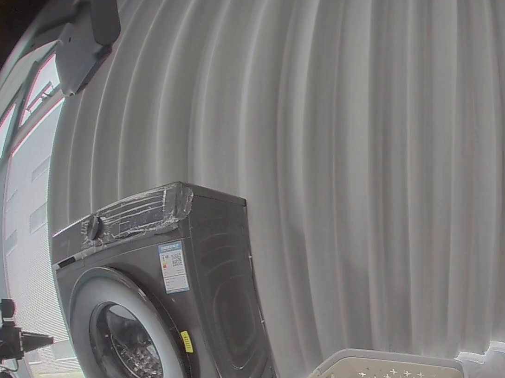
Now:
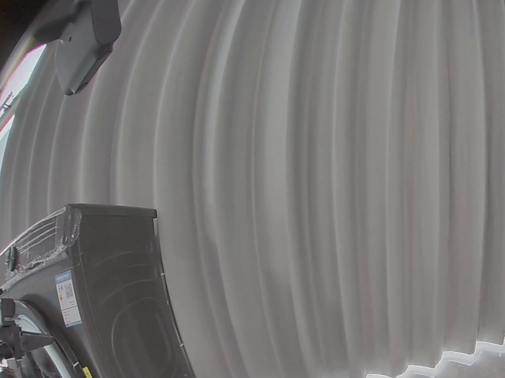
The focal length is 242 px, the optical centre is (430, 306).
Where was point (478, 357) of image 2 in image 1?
out of view
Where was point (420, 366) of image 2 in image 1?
[471, 353]
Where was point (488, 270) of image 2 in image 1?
out of view
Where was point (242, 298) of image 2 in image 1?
[322, 283]
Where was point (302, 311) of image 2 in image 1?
[376, 297]
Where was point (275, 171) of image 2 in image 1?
[357, 174]
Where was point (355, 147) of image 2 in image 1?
[425, 155]
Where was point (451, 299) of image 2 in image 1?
[501, 293]
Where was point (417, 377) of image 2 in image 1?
[468, 363]
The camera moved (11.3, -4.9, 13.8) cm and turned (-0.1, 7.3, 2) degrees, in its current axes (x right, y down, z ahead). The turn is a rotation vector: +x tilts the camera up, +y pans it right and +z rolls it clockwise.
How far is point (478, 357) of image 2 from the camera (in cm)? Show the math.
In image 1: out of view, so can't triangulate
Estimated depth ≈ 132.0 cm
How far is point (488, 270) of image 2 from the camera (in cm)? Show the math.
In image 1: out of view, so can't triangulate
Estimated depth ≈ 124.1 cm
